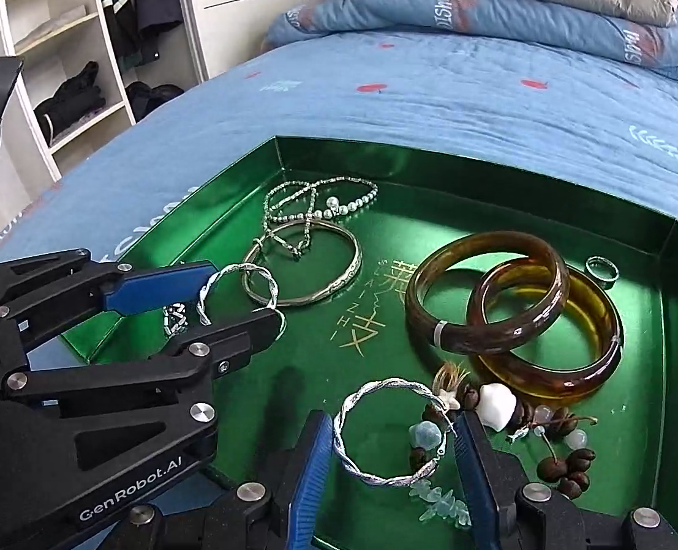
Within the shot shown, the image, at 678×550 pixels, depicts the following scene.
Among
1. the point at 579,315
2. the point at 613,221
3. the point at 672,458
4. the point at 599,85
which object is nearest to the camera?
the point at 672,458

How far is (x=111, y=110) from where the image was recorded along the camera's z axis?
41.64 inches

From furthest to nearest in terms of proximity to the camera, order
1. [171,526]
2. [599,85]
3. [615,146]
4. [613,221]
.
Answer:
[599,85] → [615,146] → [613,221] → [171,526]

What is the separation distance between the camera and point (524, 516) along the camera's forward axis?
61mm

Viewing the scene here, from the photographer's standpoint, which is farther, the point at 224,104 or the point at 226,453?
the point at 224,104

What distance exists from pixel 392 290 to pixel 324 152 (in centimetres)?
14.0

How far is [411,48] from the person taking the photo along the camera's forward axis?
73.6cm

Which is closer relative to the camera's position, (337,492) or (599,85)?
(337,492)

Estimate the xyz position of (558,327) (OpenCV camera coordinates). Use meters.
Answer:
(0.102, 0.023, 0.155)

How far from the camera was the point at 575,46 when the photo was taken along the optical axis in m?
0.743

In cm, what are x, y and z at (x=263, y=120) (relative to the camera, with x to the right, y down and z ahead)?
(-9.9, -19.3, 43.9)

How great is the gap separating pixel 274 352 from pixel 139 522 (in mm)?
116

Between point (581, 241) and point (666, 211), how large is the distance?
0.124 meters

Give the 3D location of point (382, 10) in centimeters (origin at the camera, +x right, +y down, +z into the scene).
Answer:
(9.8, -84.1, 97.0)

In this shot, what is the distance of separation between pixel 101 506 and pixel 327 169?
0.262m

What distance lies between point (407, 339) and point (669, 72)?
45.32 inches

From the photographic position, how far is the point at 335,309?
186 millimetres

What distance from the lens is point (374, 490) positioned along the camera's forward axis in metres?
0.119

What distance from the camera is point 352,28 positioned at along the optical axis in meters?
1.055

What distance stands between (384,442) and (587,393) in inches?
3.35

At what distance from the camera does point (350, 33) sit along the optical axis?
1.068 m

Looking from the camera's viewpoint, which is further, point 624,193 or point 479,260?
point 624,193

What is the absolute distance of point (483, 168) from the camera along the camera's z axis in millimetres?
216
